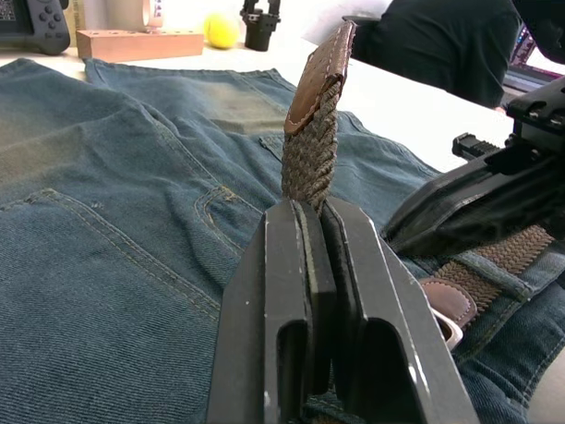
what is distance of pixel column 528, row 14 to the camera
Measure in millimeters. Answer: 141mm from the camera.
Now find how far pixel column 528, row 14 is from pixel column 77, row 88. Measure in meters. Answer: Around 0.352m, point to point.
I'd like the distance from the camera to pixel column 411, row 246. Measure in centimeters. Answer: Somewhere near 15.0cm.
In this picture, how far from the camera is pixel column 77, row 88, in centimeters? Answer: The depth is 33.6cm.
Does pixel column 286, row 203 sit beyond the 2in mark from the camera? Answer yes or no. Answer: yes
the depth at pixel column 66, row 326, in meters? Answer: About 0.159m.
